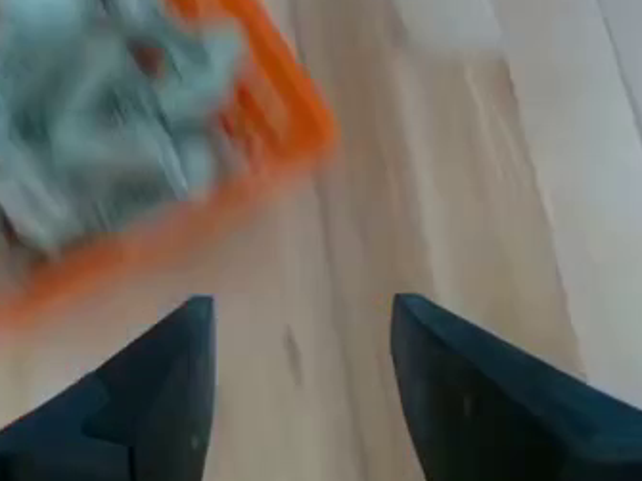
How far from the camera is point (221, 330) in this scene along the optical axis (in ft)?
0.643

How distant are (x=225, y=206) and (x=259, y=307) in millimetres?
59

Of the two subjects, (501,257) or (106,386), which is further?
(501,257)

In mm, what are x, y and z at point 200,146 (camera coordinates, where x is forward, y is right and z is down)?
(183, -37, -28)

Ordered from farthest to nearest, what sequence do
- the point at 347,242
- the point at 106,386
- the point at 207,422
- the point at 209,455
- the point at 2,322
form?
the point at 347,242 → the point at 209,455 → the point at 2,322 → the point at 207,422 → the point at 106,386

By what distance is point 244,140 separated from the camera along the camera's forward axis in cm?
19.6

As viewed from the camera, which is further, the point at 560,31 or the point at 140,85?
the point at 560,31

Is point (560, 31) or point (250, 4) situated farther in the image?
point (560, 31)

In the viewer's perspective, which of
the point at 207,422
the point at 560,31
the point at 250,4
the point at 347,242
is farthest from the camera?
the point at 560,31

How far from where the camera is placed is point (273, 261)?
205mm

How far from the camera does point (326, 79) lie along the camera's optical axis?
0.226 metres

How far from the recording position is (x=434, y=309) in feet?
0.332

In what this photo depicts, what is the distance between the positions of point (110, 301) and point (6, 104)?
6.8 centimetres

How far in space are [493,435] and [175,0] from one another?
168 mm

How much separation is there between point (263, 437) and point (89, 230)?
0.268 feet

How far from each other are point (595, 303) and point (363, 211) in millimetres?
84

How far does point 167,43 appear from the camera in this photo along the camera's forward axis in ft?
0.590

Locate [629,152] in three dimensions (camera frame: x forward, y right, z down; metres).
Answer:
(0.239, 0.112, -0.033)

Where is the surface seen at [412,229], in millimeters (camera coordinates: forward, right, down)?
(216, 31, -4)

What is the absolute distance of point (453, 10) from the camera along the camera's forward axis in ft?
0.799

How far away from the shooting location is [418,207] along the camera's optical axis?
0.219m

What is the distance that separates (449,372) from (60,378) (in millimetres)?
140

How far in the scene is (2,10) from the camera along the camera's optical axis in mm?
172
